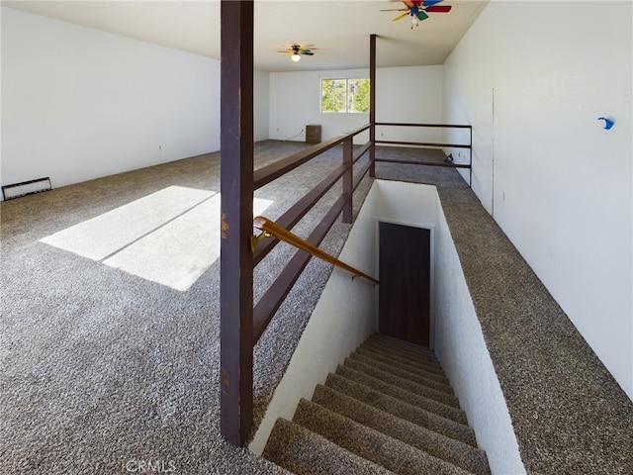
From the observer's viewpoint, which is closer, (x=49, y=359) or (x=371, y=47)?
(x=49, y=359)

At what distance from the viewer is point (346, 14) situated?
13.9 ft

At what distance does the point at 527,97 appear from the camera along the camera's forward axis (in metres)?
2.65

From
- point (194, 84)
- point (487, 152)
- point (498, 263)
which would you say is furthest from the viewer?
point (194, 84)

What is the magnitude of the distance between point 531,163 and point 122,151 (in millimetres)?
5829

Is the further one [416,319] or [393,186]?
[416,319]

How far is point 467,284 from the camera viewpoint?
237cm

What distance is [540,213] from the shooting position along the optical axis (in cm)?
239

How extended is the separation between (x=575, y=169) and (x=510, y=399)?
48.8 inches

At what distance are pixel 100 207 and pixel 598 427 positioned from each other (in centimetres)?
448

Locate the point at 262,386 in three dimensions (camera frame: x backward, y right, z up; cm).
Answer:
(-144, -21, -59)

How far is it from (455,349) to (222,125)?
2.61 meters

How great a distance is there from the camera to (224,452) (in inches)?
46.3

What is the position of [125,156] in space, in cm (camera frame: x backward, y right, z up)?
(-603, -315, 133)

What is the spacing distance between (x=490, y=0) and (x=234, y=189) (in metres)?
4.07

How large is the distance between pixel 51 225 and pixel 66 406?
270cm

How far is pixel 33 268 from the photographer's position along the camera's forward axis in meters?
2.52

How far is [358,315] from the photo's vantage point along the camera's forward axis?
378cm

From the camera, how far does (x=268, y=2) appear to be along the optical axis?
3795 millimetres

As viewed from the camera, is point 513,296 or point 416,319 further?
point 416,319

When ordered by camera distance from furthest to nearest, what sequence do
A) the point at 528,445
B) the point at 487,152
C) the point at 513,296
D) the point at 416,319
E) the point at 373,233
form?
the point at 416,319, the point at 373,233, the point at 487,152, the point at 513,296, the point at 528,445

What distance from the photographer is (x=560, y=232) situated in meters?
2.08

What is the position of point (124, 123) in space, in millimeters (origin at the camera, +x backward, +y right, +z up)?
(-5891, -3096, 1838)
